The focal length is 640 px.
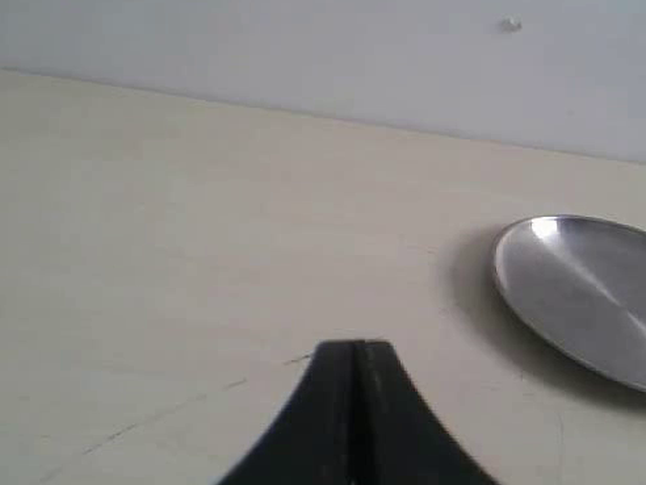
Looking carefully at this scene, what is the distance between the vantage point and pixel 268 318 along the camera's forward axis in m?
0.424

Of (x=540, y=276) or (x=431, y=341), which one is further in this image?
(x=540, y=276)

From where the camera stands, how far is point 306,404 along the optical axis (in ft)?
0.301

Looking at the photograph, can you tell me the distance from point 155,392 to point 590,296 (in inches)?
12.44

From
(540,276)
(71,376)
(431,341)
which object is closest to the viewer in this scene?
(71,376)

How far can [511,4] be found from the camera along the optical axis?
64.4 cm

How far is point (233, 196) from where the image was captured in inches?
21.75

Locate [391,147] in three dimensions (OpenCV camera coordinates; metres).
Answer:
(0.073, -0.100, 0.676)

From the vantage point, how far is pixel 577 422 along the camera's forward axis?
1.235ft

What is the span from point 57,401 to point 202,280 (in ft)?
0.416

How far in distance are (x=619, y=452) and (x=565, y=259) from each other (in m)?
0.185

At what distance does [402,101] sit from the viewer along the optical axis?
71.5 cm

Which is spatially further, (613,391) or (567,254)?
(567,254)

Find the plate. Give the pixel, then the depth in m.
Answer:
[634,305], 0.477 m

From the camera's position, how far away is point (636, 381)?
39.0 centimetres

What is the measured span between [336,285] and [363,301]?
0.077ft

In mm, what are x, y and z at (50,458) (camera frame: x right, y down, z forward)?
(-131, 103, 325)

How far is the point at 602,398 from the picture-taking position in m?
0.394
